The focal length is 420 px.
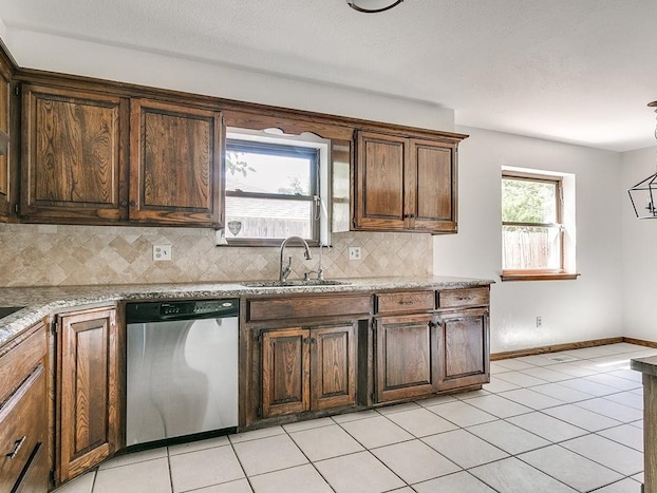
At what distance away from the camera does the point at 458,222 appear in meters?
4.30

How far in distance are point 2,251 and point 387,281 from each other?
99.8 inches

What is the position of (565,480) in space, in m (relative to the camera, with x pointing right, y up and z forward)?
(1.18, -1.17, 2.10)

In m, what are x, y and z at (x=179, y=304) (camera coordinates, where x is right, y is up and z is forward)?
(-0.86, -0.33, 2.42)

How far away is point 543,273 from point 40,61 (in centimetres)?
509

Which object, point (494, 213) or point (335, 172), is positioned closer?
point (335, 172)

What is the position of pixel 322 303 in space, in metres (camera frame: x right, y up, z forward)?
(-0.04, -0.38, 2.83)

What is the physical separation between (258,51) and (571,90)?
2.54 m

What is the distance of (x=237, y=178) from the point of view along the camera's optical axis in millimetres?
3381

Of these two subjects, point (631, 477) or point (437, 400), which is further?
point (437, 400)

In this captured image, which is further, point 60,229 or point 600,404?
point 600,404

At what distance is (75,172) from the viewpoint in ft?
8.09

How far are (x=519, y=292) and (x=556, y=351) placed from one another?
0.91 metres

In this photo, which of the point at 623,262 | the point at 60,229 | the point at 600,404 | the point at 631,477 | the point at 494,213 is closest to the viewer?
the point at 631,477

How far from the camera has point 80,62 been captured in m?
2.70

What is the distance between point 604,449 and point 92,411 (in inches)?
112

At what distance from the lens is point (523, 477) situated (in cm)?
213

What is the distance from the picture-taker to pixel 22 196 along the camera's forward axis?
2.35 metres

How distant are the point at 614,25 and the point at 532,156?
97.7 inches

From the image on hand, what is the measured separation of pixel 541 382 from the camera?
370 centimetres

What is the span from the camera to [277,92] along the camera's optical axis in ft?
10.6

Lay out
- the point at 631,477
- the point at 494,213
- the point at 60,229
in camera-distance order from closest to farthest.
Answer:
the point at 631,477
the point at 60,229
the point at 494,213

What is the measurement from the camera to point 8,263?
8.41ft
